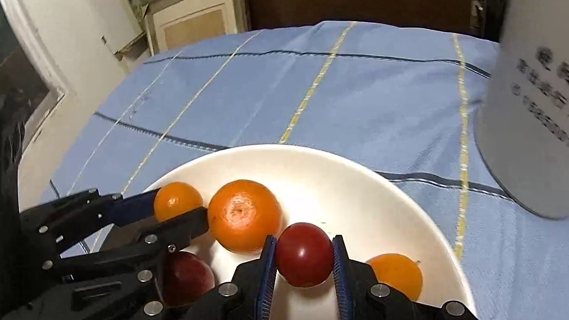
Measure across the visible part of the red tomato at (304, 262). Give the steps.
Actual size ≈ 3.0 cm
Endpoints: (304, 222), (304, 287)
Size in the image = 287 − 222 = 65 px
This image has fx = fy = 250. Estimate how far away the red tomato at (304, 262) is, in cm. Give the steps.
Distance from the camera = focal length × actual size ÷ size in the image = 250 × 3.0 ÷ 65 = 11.5 cm
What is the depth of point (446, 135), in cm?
18.8
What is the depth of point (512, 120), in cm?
12.3
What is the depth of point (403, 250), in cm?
12.6
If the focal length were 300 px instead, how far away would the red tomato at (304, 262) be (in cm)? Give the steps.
Distance from the camera = focal length × actual size ÷ size in the image = 300 × 3.0 ÷ 65 = 13.8 cm
